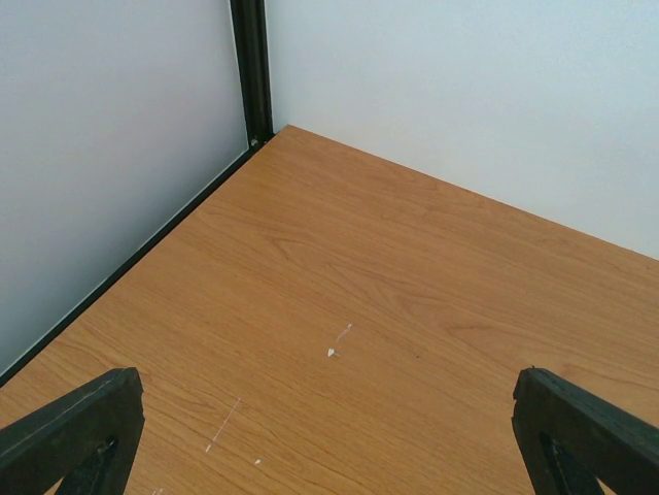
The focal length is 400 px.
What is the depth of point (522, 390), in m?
0.092
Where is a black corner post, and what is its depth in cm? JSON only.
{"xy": [257, 36], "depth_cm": 49.7}
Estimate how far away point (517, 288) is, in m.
0.423
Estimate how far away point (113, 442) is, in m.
0.083
